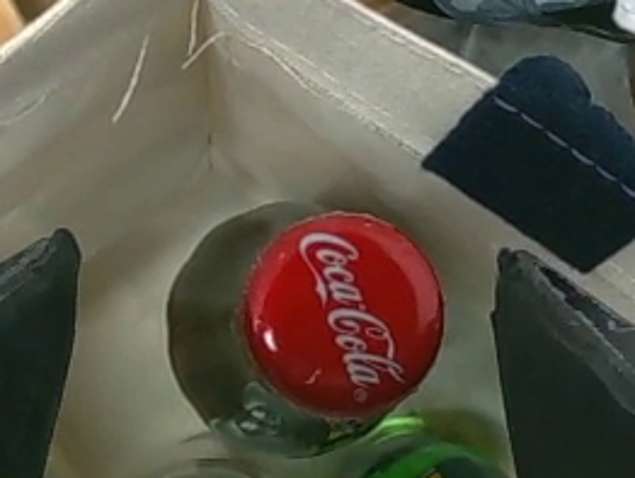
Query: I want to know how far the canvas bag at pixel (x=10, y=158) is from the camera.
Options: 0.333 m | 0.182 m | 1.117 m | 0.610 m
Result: 0.182 m
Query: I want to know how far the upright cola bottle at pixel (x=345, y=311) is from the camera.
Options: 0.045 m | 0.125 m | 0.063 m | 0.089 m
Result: 0.125 m
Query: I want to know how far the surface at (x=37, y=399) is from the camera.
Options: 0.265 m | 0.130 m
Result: 0.130 m
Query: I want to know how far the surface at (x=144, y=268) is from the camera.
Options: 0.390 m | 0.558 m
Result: 0.390 m
